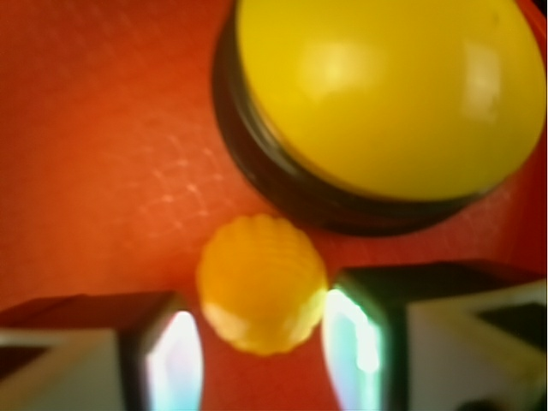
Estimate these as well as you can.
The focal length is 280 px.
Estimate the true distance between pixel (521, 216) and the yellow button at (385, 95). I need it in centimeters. about 7.7 cm
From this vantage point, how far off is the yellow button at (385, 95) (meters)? about 0.049 m
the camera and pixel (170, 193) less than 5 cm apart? no
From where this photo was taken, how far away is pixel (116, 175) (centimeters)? about 8.5 cm
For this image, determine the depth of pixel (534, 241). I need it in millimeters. about 80 mm
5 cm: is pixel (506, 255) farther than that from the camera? yes
